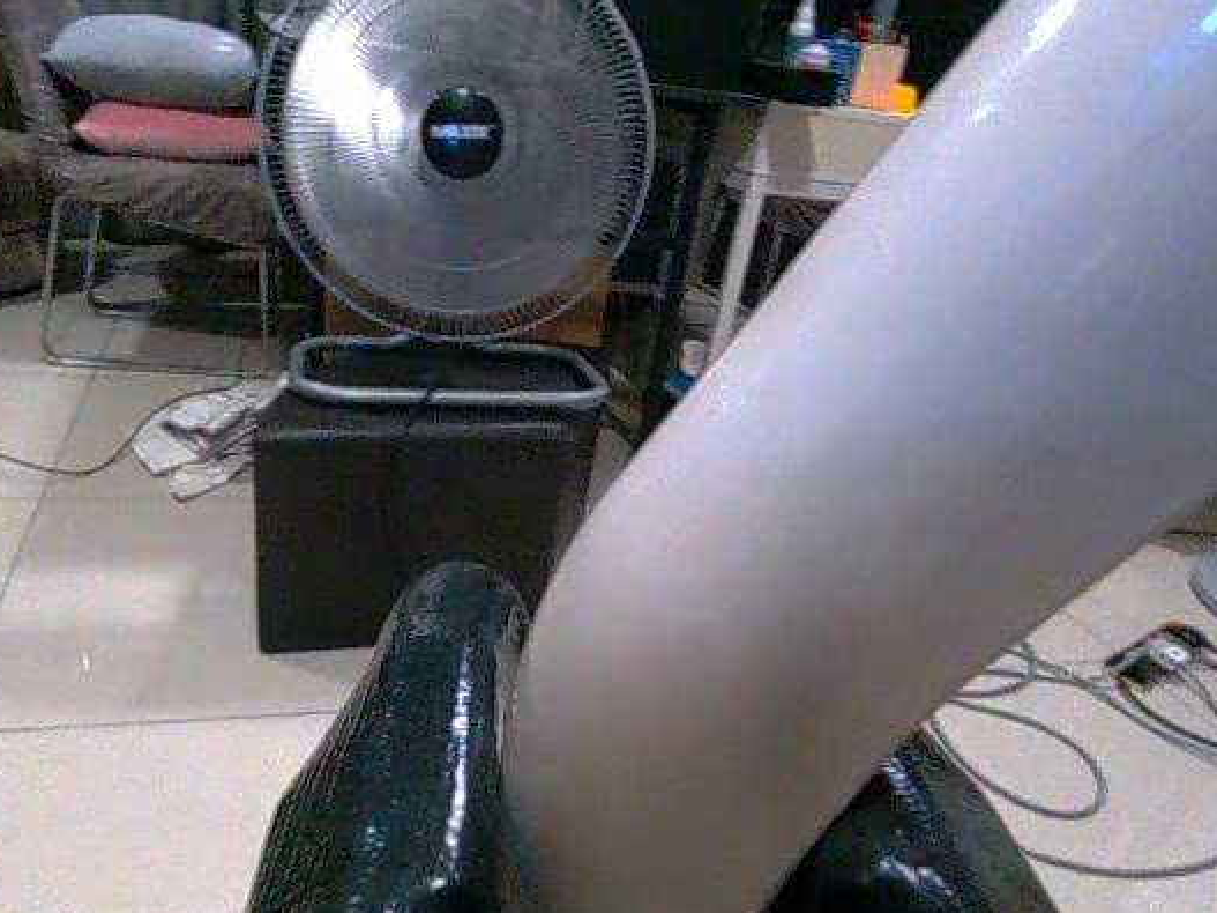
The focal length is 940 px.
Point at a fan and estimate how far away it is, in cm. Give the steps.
Position in the image: (460, 123)
Opposite edges: (269, 191), (645, 191)
Size in pixels = 645 − 269 = 376 px
Real size ≈ 40.5 cm
Depth = focal length × real size ÷ size in pixels = 940 × 40.5 ÷ 376 = 101.2 cm
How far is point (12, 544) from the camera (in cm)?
120.6
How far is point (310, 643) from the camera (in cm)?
109.3
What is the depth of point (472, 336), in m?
1.07
